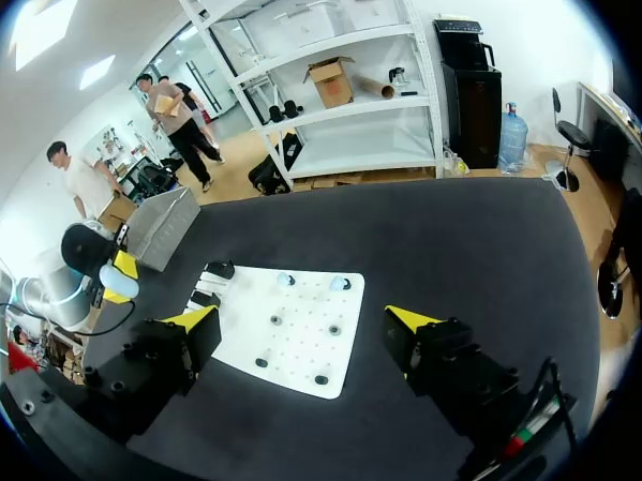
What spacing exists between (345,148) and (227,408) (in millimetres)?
1721

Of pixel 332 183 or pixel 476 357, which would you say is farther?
pixel 332 183

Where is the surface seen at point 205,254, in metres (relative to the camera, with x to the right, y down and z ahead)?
(-0.242, 0.031, 0.432)

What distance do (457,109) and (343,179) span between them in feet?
3.10

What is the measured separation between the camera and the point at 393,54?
43.06 inches

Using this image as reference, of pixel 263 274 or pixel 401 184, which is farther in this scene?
pixel 401 184

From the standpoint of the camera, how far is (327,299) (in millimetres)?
281

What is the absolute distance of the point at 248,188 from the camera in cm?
209.1

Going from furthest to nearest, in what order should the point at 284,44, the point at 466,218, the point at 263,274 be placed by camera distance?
1. the point at 284,44
2. the point at 263,274
3. the point at 466,218

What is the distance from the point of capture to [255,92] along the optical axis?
2.58m

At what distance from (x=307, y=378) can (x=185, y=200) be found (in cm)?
51.5

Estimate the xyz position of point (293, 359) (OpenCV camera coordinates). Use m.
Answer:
(-0.031, 0.142, 0.243)

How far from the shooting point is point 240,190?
2129 millimetres

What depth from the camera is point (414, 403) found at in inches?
6.81

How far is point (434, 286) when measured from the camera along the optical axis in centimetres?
24.6

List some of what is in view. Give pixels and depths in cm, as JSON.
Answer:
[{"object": "board", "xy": [301, 351], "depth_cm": 24.6}]

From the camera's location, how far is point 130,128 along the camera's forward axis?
2.63 meters

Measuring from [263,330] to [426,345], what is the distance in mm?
253
